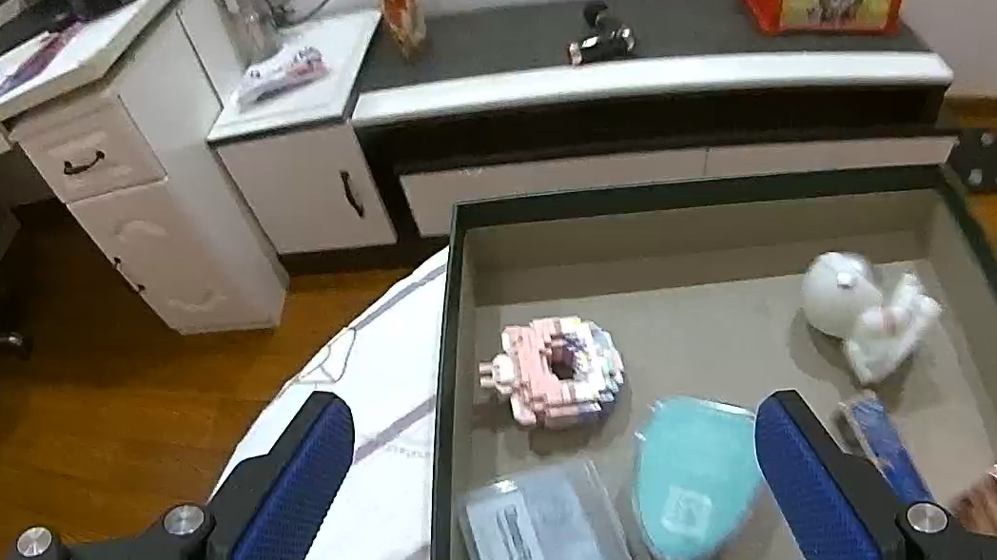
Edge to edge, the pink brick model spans 6.5 cm.
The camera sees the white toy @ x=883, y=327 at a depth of 23.7 cm.
